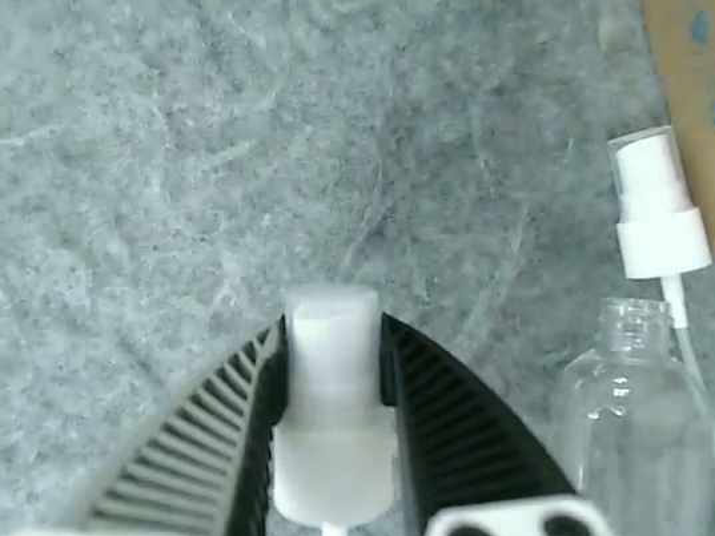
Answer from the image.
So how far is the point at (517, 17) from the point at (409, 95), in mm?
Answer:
41 mm or so.
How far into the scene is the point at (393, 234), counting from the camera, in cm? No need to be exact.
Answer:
19 cm.
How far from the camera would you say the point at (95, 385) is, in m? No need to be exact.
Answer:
The point at (95, 385) sits about 0.19 m away.
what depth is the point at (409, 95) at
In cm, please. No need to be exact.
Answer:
Maybe 19 cm.
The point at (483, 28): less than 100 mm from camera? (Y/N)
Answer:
N
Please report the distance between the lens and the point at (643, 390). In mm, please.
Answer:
184 mm.
